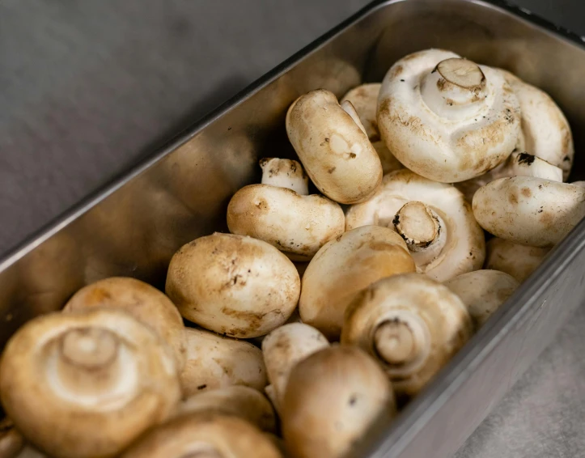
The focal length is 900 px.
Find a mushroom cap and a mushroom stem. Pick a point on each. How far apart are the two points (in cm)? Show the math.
Mushroom cap: pixel (447, 116), depth ≈ 32.1 cm
Mushroom stem: pixel (421, 231), depth ≈ 31.0 cm
Difference in the image plane ≈ 4.2 cm
Depth difference = 32.1 − 31.0 = 1.1 cm
Distance = √(difference in the image plane² + depth difference²) = √(4.2² + 1.1²) = 4.3 cm
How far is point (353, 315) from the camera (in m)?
0.266
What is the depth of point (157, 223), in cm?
31.6
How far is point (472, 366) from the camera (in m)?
0.249
